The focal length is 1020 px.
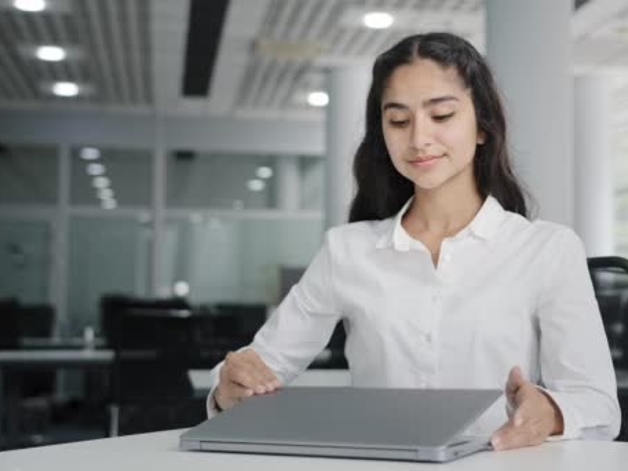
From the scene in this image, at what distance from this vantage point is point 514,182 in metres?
1.77

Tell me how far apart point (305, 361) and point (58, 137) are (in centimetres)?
1006

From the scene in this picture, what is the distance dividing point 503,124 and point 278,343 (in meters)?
0.54

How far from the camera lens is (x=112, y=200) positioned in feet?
37.8

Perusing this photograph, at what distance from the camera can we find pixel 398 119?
160cm

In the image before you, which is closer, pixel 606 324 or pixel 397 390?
pixel 397 390

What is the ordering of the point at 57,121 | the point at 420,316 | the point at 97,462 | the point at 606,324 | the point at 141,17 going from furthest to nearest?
1. the point at 57,121
2. the point at 141,17
3. the point at 606,324
4. the point at 420,316
5. the point at 97,462

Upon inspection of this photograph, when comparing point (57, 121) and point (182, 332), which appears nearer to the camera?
point (182, 332)

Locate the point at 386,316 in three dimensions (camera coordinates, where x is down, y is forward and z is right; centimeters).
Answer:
(13, 161, 11)

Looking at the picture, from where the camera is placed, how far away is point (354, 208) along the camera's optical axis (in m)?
1.86

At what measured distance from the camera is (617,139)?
10.0 metres

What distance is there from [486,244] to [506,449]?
514mm

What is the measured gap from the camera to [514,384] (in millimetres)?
1291

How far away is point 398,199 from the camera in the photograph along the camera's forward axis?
5.99 feet

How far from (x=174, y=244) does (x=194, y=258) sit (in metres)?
0.28

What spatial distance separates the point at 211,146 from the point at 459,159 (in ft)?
33.2

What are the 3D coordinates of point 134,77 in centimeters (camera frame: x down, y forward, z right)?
(-147, 954, -167)

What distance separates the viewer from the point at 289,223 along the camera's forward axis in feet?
38.5

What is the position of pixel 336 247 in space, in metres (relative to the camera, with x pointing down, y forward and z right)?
(0.02, 1.73, 0.04)

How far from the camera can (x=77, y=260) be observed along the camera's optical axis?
11321mm

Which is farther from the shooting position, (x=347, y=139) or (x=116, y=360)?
(x=347, y=139)

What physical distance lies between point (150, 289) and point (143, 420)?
281 inches

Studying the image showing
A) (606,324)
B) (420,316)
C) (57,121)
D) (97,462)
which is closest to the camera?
(97,462)
